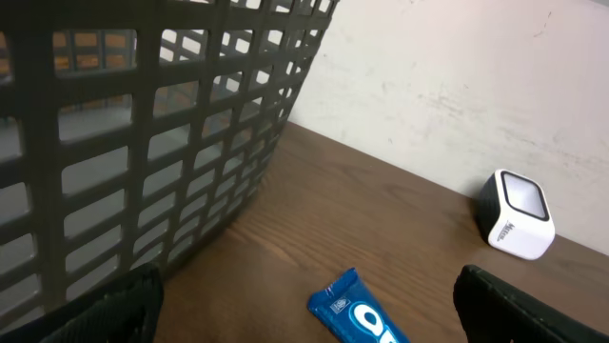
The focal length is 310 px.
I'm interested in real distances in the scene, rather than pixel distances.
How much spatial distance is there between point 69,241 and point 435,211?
1.629 feet

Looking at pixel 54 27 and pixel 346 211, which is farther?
pixel 346 211

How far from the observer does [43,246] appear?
0.370ft

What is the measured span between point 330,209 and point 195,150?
0.916ft

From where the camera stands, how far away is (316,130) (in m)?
0.63

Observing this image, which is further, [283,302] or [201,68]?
[283,302]

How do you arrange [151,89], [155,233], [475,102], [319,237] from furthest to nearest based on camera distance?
[475,102]
[319,237]
[155,233]
[151,89]

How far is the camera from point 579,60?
1.510 ft

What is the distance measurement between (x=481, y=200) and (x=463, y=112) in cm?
15.6

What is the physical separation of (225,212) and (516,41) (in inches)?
19.70

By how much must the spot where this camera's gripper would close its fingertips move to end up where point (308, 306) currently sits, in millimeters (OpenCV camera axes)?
(3, 89, 186)

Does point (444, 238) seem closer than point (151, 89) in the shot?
No

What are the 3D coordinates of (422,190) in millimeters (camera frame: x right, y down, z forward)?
(210, 32, 561)

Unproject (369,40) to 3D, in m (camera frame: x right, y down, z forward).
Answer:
(0.109, -0.227, 0.530)

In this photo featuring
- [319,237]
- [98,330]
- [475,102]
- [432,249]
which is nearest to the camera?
[98,330]

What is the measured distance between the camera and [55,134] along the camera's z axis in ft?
0.30

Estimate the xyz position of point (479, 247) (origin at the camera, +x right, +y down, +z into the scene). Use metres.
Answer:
(0.261, 0.113, 0.464)

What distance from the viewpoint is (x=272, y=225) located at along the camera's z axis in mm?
362

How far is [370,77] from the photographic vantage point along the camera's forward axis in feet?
1.83

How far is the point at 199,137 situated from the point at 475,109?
51.3cm

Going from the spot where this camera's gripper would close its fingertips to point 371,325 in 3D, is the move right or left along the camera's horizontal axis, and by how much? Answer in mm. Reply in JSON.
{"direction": "right", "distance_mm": 56}

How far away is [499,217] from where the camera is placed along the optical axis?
452 millimetres

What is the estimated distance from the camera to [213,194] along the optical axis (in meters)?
0.23

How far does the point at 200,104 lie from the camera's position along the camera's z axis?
151 mm

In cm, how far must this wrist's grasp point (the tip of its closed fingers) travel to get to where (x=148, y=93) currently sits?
9.0

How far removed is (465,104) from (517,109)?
3.16 inches

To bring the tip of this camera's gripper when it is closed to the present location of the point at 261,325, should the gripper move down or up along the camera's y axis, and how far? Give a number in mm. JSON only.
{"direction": "down", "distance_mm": 94}
